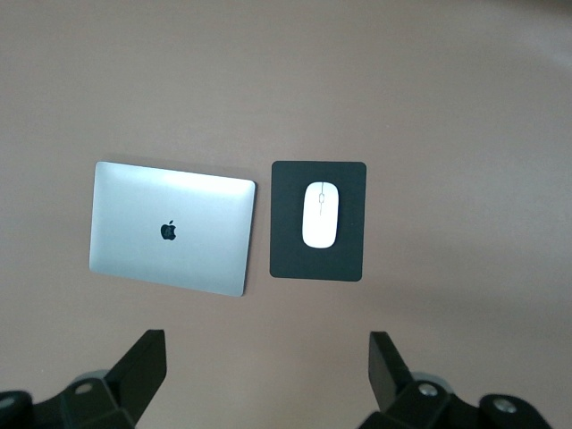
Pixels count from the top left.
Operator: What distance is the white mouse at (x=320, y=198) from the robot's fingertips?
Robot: 446 mm
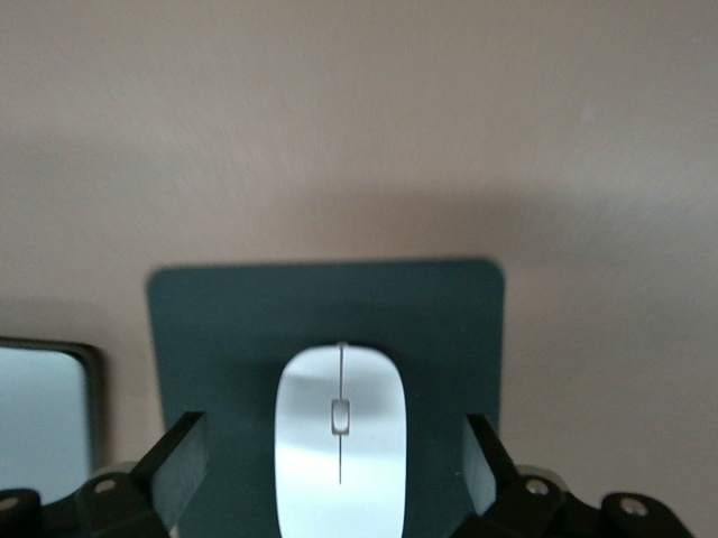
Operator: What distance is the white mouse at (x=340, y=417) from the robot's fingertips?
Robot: 31 mm
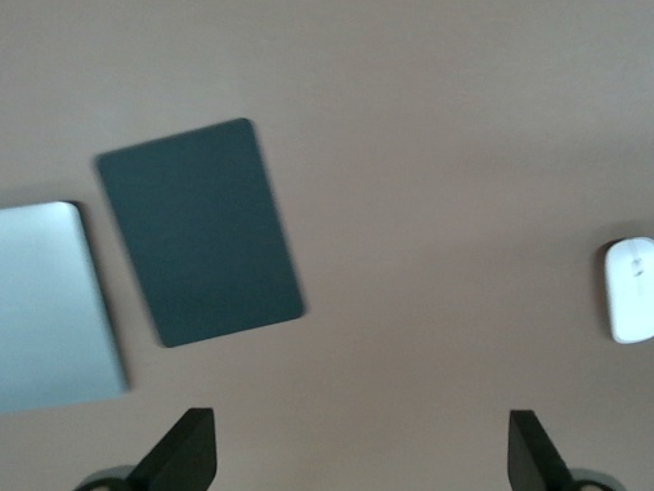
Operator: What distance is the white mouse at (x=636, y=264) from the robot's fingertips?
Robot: 421 mm
